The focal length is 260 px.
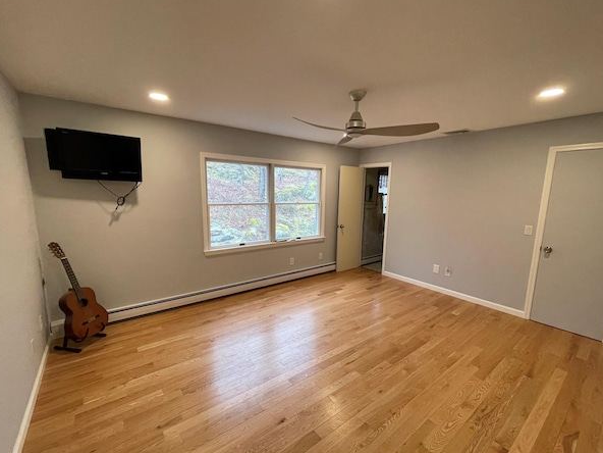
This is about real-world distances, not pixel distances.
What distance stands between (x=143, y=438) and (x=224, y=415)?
0.49 metres

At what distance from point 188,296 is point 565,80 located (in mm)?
4295

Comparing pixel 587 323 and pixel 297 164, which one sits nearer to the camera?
pixel 587 323

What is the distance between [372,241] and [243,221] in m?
3.27

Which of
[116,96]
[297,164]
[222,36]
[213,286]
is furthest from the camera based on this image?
[297,164]

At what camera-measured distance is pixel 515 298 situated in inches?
130

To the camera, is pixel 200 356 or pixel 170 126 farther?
pixel 170 126

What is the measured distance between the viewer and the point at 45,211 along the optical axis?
2534mm

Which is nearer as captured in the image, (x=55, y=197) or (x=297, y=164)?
(x=55, y=197)

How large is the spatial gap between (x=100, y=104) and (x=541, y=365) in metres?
5.01

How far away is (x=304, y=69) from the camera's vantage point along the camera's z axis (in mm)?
1879

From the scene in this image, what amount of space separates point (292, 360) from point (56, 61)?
9.61 ft

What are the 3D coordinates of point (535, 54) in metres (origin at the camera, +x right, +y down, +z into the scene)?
(1.44, -1.06, 1.61)

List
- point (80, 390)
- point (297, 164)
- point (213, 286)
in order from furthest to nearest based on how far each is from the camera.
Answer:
point (297, 164)
point (213, 286)
point (80, 390)

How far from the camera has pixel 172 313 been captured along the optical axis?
10.5ft

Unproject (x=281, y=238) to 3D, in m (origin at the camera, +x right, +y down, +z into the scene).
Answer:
(-0.33, 0.21, 4.34)

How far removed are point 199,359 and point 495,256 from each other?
12.6 feet

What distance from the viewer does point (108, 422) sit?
1.67 meters

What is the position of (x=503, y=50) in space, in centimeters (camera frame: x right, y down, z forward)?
(122, -106, 158)

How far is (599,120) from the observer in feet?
8.80

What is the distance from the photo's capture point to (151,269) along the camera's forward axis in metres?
3.15

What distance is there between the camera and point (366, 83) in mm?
2074

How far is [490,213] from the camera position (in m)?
3.50
